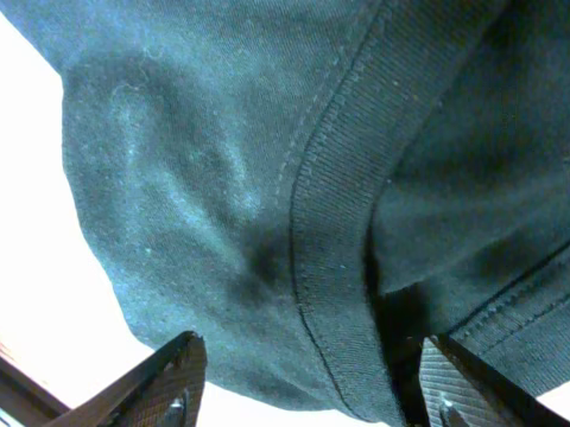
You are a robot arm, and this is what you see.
### distance from camera to pixel 128,383? Roughly is fine. Tell me briefly.
It's roughly 7 cm from the lens.

### distance from camera to pixel 127,346? Roughly is fine. Tell me briefly.
It's roughly 26 cm from the lens.

### distance from camera to pixel 97,295? Roughly is fine. Tell me briefly.
It's roughly 25 cm from the lens.

### distance from camera to pixel 57,220? Roughly is fine. Tell me briefly.
It's roughly 24 cm from the lens.

### distance from camera to pixel 63,236? Roughly is fine. Tell me briefly.
It's roughly 25 cm from the lens.

### distance from camera to pixel 103,300? Roughly is fine. Tell me briefly.
It's roughly 25 cm from the lens.

### 5 cm — is pixel 194,403 closer than that to the camera?
No

### Estimate the distance that separates pixel 127,346 and pixel 57,220. Roughly is fine. Tell me briefly.
About 9 cm apart.

